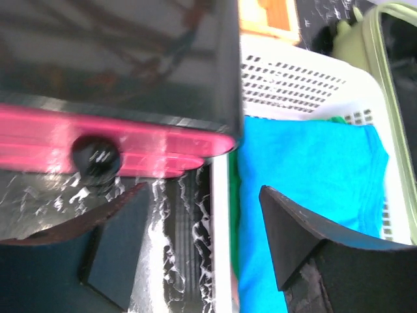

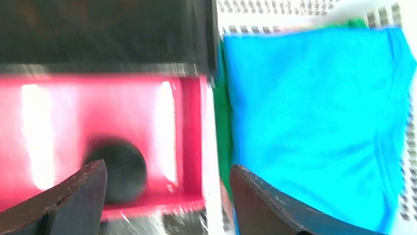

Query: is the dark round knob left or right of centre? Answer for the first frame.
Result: left
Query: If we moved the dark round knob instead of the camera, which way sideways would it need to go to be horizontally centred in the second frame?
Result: right
